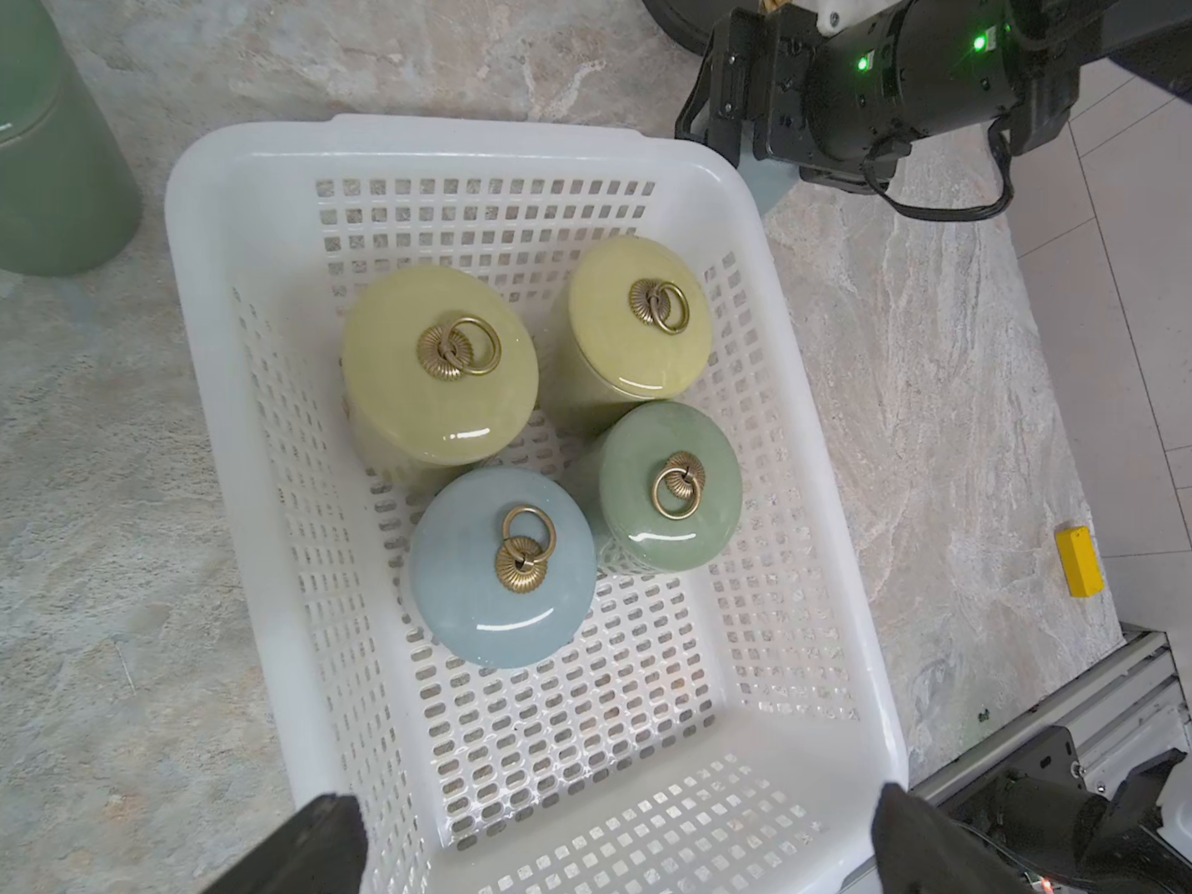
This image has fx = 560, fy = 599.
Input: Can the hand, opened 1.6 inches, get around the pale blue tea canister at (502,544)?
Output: nope
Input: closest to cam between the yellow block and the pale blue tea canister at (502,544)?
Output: the pale blue tea canister
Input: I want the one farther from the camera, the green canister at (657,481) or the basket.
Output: the basket
